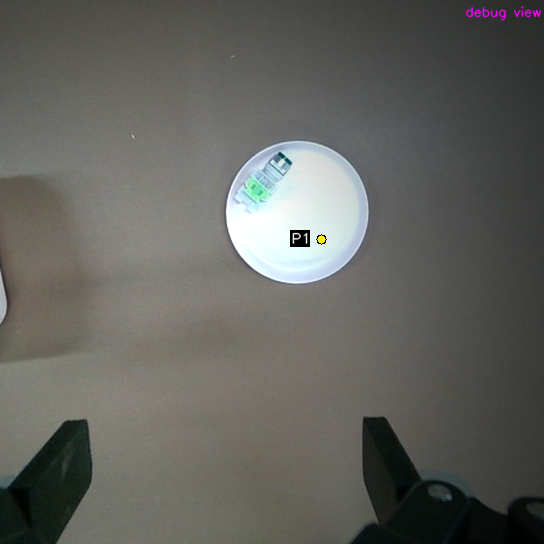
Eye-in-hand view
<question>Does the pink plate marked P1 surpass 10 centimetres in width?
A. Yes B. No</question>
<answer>A</answer>
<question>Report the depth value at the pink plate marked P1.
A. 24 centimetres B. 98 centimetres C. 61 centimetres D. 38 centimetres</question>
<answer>C</answer>
